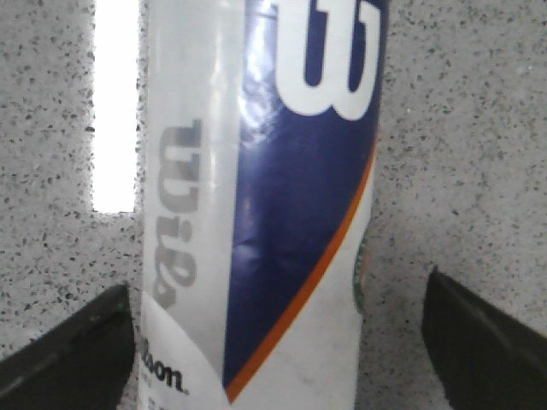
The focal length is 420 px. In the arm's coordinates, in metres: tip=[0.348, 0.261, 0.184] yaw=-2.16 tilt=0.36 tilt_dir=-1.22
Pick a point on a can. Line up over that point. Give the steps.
Can: at (265, 85)
Where the gripper would land: (281, 310)
Offset right in the image ≈ -0.009 m
Offset up in the image ≈ 0.055 m
Image right, in the arm's axes = (cos(yaw), sin(yaw)) = (cos(-2.16), sin(-2.16)) = (-0.556, -0.831)
Image up, in the arm's axes = (-sin(yaw), cos(yaw)) = (0.831, -0.556)
Move = offset right · image right + offset up · image up = -0.009 · (-0.556, -0.831) + 0.055 · (0.831, -0.556) = (0.051, -0.023) m
Goal = tip + move = (0.348, 0.261) + (0.051, -0.023) = (0.399, 0.238) m
Distance to move = √(0.051² + (-0.023)²) = 0.056 m
Lined up before moving (within 0.02 m)? 0.056 ≥ 0.02, so no
